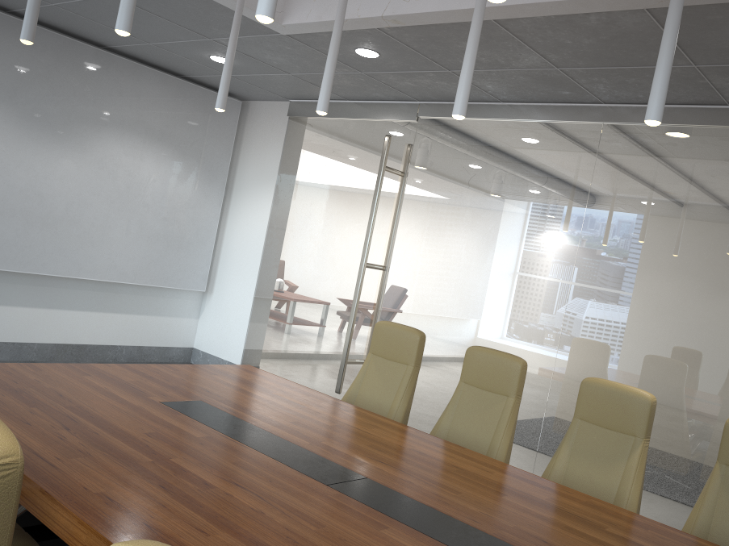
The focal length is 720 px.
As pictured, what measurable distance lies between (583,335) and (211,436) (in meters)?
3.74

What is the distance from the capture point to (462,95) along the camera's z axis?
3628mm

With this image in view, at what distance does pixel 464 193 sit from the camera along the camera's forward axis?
694 centimetres

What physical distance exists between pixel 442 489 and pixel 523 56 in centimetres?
340

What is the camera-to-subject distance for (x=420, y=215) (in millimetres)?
7256

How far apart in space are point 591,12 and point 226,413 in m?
3.07

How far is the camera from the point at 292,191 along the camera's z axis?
8512 mm

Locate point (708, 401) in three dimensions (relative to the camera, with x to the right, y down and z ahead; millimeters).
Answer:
(2583, 964, 5338)

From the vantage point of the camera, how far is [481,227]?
6775mm

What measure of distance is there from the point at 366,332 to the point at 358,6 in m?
3.53

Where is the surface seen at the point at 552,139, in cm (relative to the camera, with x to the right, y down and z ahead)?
(169, -120, 639)

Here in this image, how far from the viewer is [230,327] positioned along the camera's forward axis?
29.6ft

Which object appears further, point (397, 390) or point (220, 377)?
point (397, 390)

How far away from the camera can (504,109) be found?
6.71 metres

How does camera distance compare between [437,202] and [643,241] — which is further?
[437,202]

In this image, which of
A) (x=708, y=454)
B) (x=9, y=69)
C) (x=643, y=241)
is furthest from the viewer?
(x=9, y=69)

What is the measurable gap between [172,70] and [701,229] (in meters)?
5.95

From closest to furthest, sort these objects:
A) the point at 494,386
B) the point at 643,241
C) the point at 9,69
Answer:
the point at 494,386 < the point at 643,241 < the point at 9,69

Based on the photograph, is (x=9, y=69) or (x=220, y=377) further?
(x=9, y=69)

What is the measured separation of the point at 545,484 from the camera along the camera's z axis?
3562 millimetres

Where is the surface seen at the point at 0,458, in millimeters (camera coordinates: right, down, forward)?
(-648, 330, 1290)

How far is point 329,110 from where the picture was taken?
27.0 feet

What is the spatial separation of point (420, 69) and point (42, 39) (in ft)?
12.7
